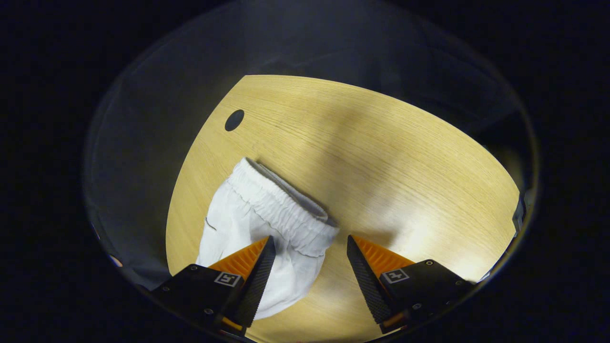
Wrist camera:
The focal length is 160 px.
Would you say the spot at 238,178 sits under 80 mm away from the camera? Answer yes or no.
No.
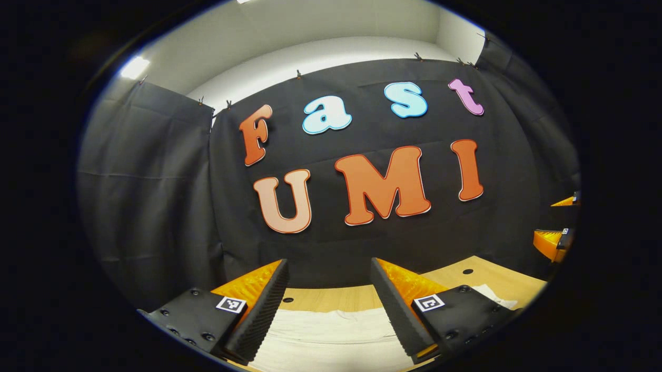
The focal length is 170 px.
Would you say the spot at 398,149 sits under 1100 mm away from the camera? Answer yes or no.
Yes.
